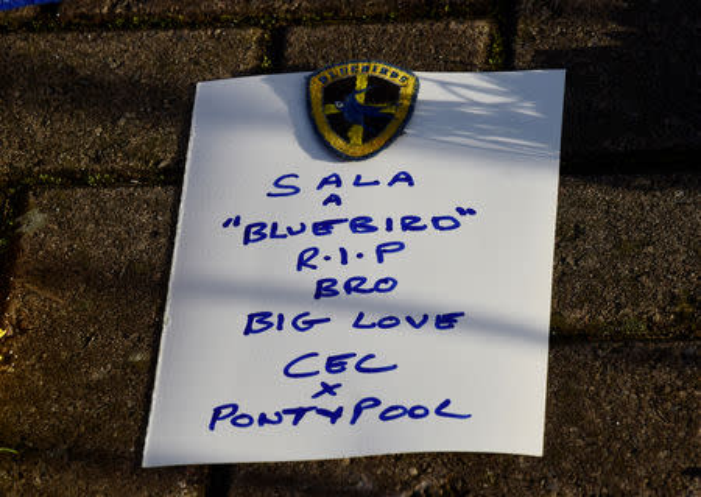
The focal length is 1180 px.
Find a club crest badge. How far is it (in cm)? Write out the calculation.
Position in the image: (360, 106)
Opposite edges: (312, 120), (418, 88)
Size in pixels = √((418 - 312)² + (120 - 88)²) = 111 px
True size ≈ 6.3 cm
Depth = focal length · true size / size in pixels = 1180 · 6.3 / 111 = 67.0 cm
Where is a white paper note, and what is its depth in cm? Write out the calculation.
Position in the image: (362, 279)
Opposite edges: (150, 419), (558, 148)
Size in pixels = √((558 - 150)² + (419 - 148)²) = 490 px
True size ≈ 26.6 cm
Depth = focal length · true size / size in pixels = 1180 · 26.6 / 490 = 64.1 cm
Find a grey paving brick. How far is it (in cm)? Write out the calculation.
Position in the image: (393, 45)
Opposite edges: (285, 45), (488, 44)
Size in pixels = √((488 - 285)² + (45 - 44)²) = 203 px
True size ≈ 11.9 cm
Depth = focal length · true size / size in pixels = 1180 · 11.9 / 203 = 69.2 cm
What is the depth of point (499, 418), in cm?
60.9
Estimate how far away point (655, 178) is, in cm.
63.9
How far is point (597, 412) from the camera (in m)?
0.600
